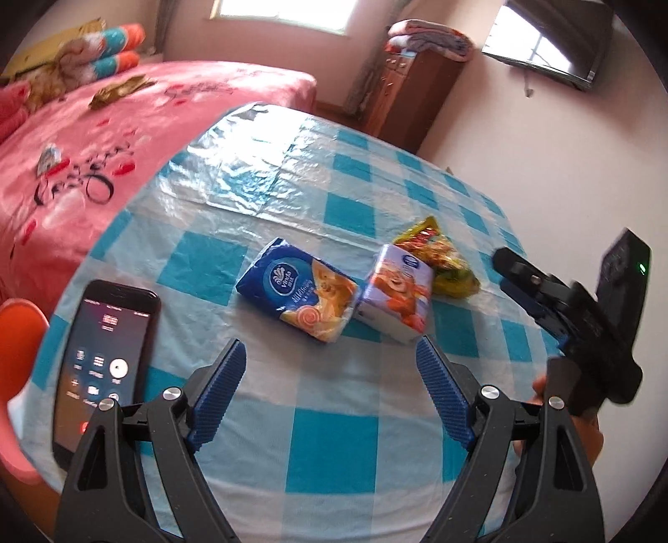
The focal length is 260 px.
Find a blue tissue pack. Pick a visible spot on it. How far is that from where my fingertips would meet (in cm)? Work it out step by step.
Where the fingertips would meet: at (329, 340), depth ≈ 13.1 cm
Blue tissue pack: at (299, 299), depth ≈ 17.2 cm
Ahead = object depth - fingertip depth = 17.2 - 13.1 = 4.1 cm
Right of the fingertips ≈ -2.1 cm
Down from the fingertips ≈ -1.7 cm
Straight-line distance = sqrt(ahead^2 + right^2 + down^2) = sqrt(4.1^2 + (-2.1)^2 + (-1.7)^2) = 4.9 cm
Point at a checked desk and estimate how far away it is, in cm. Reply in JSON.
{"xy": [334, 443], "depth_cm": 13.2}
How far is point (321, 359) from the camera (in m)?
0.165
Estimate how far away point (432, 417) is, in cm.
16.0
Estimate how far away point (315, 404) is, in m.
0.145
